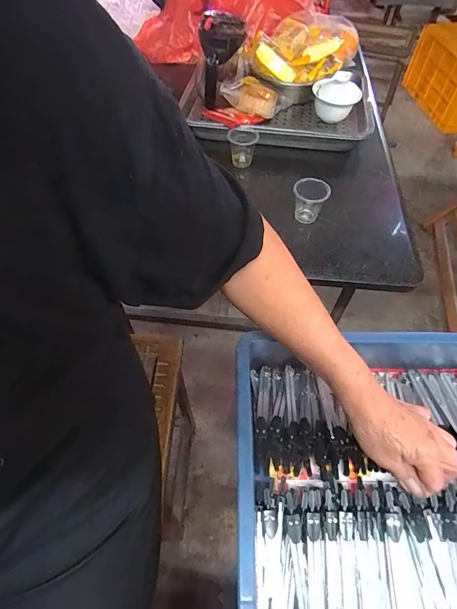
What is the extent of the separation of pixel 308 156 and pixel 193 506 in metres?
0.767

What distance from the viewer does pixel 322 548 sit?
0.325 m

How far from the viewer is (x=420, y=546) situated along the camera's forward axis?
328mm

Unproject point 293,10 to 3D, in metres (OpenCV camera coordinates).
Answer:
(0.142, -0.639, 0.763)

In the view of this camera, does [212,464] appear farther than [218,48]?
Yes

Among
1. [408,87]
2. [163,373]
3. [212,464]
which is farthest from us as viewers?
[408,87]

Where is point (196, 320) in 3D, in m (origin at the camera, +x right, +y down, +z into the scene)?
(-0.081, 0.042, 0.912)

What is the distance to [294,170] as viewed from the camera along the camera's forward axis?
0.645 metres

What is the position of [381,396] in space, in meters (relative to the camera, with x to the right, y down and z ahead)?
(0.141, 0.085, 0.328)

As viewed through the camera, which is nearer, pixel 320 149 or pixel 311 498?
pixel 311 498

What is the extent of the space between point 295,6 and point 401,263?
655 millimetres

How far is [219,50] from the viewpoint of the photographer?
0.572 metres

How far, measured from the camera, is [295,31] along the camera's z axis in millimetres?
642

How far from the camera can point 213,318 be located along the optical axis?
2.987ft

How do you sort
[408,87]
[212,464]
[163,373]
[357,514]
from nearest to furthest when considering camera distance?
[357,514] → [163,373] → [212,464] → [408,87]

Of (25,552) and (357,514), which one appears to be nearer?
(25,552)

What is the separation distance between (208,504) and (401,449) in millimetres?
603

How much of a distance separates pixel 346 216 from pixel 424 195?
105.7 cm

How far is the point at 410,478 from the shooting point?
32.9 cm

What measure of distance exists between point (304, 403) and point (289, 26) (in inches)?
26.77

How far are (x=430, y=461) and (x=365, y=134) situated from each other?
0.514 metres

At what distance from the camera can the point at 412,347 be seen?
16.08 inches

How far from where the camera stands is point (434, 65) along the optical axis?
147.6 cm
